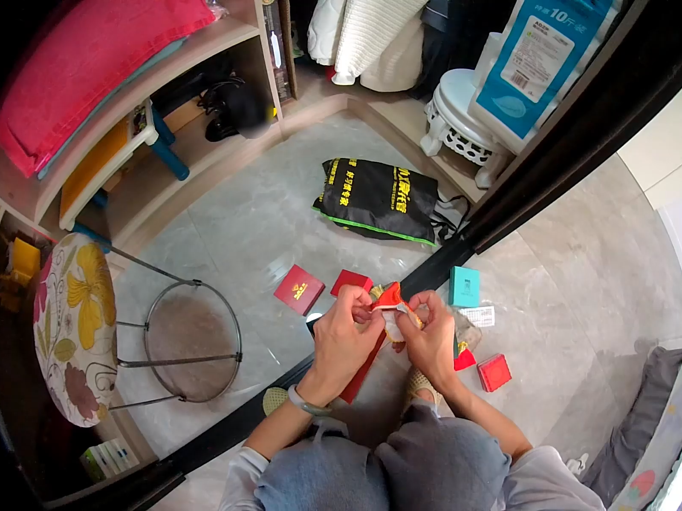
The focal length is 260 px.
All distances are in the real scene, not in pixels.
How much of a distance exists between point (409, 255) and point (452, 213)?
20.1 cm

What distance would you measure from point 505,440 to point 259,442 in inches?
14.05

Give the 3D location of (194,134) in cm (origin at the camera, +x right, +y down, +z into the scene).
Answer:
(-50.2, -41.0, 71.5)

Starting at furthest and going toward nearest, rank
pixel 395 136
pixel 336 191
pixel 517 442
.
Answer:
pixel 395 136
pixel 336 191
pixel 517 442

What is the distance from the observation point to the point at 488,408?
0.279m

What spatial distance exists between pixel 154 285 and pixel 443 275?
2.791 ft

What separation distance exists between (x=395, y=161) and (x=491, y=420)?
75.3 cm

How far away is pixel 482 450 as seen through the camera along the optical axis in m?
0.169

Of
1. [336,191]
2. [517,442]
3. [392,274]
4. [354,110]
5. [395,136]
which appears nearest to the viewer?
[517,442]

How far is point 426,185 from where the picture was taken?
2.276 ft

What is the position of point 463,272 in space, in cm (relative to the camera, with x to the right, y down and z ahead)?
(32.0, 4.2, 63.3)

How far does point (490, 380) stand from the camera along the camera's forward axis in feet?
1.758

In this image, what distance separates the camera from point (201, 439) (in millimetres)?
544

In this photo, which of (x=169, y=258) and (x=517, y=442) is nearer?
(x=517, y=442)

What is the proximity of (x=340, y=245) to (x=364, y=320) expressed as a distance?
0.357 meters

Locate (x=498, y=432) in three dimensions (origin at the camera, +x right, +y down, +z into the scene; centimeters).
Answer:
(21.9, 25.2, 26.0)

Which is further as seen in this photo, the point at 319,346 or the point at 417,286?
the point at 417,286

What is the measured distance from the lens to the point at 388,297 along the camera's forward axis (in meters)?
0.352

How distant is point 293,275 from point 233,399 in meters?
0.368

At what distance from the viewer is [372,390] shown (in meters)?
0.574

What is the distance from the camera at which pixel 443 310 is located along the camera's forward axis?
1.049 ft

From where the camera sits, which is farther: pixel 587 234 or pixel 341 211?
pixel 587 234

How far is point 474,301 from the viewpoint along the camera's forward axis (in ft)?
2.003
